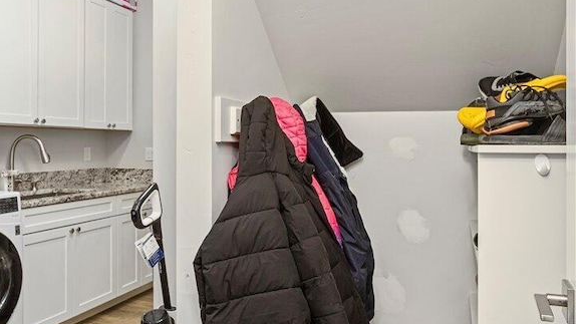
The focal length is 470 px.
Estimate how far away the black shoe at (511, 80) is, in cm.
153.8
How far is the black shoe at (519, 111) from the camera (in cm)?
124.1
